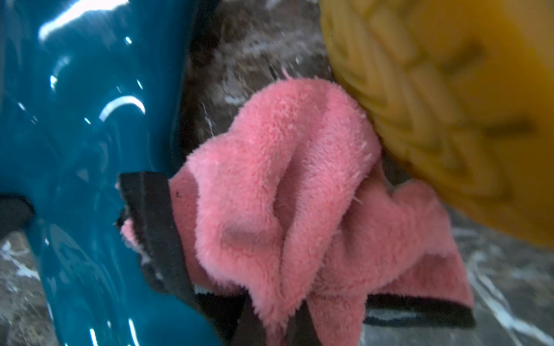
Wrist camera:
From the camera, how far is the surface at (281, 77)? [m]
around 0.132 m
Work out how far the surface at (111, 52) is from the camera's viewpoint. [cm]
around 11.8 cm
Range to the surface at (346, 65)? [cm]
around 9.0 cm
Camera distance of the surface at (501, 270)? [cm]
around 10.7 cm
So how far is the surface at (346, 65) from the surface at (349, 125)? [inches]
around 1.1 in
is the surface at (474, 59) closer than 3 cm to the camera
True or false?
false
